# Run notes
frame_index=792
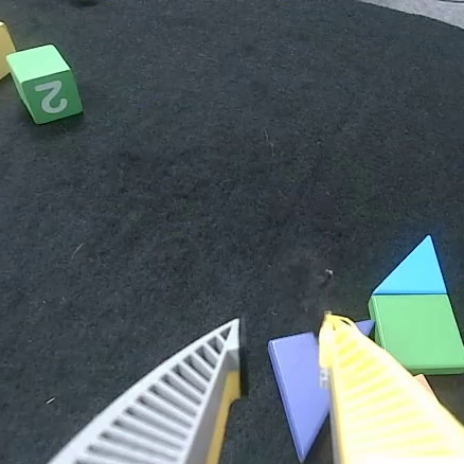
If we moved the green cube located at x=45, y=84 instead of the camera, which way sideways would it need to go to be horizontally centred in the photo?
right

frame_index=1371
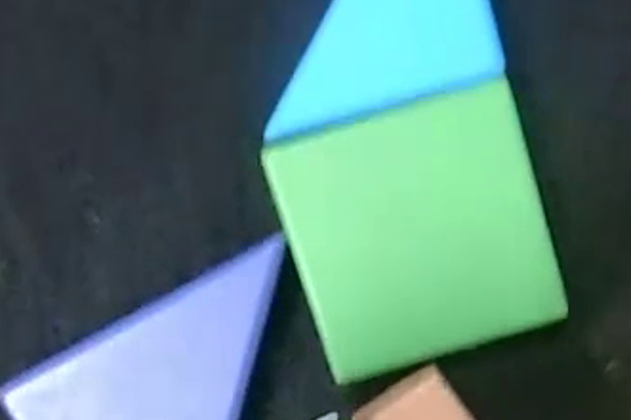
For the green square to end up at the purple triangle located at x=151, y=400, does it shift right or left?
left

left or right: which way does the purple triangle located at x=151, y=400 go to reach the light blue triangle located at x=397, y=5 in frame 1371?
right

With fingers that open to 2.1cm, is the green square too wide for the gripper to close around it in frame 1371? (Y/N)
Y

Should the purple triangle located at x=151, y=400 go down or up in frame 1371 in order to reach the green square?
up

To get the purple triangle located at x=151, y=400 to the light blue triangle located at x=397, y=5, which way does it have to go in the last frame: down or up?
up

